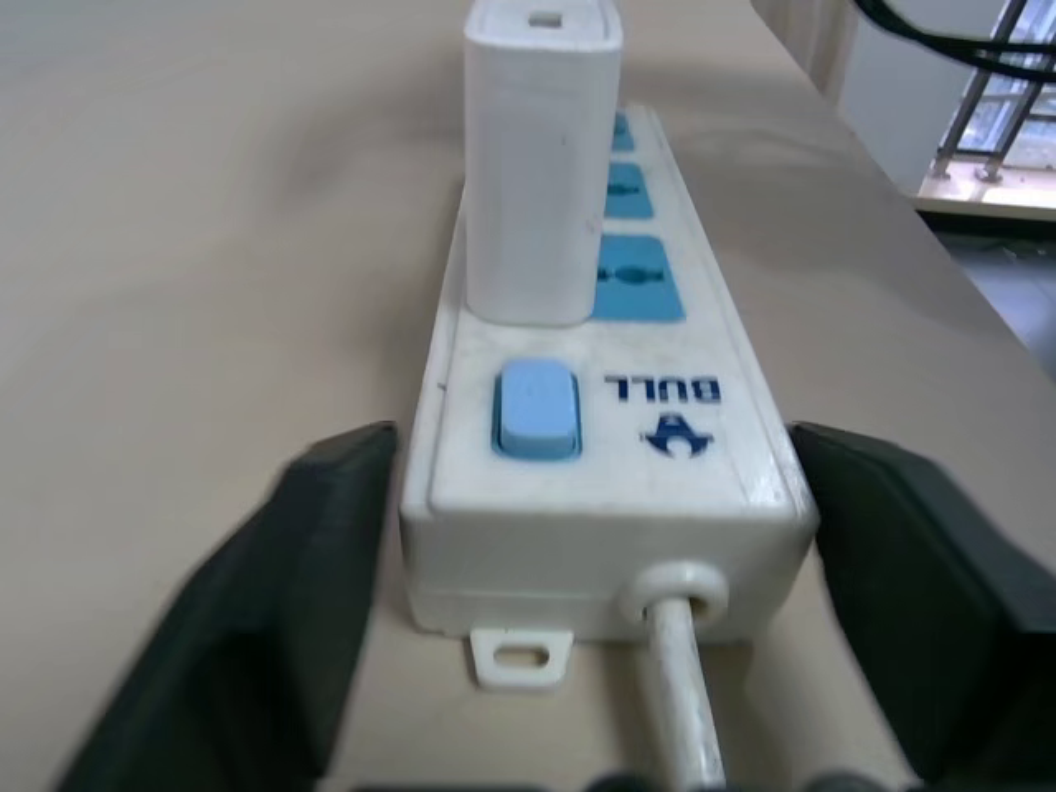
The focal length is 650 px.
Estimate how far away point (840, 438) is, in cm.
9.3
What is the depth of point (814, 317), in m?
0.181
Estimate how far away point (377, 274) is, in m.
0.180
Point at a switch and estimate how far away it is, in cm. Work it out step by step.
Location: (537, 410)
Endpoints: (494, 409), (578, 409)
Size in pixels = 578 - 494 = 84 px
Real size ~ 1.3 cm
Depth = focal length * real size / size in pixels = 650 * 1.3 / 84 = 10.1 cm
